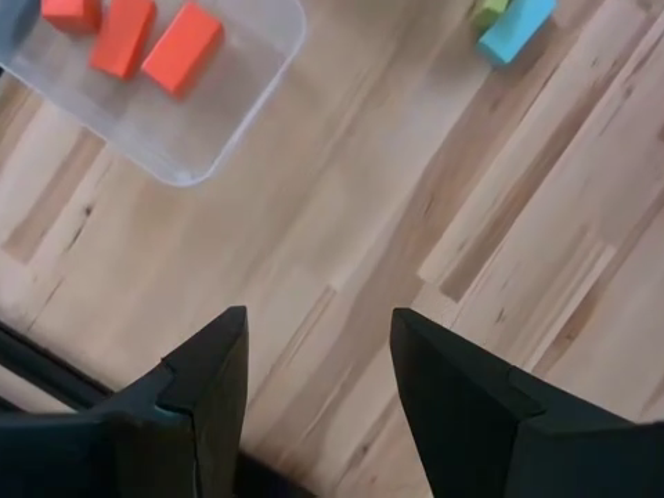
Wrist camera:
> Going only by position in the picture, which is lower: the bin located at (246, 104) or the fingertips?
The fingertips
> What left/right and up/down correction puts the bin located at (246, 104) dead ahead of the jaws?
Left: 0.046 m / up: 0.045 m
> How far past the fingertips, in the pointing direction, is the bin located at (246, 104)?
0.274 m
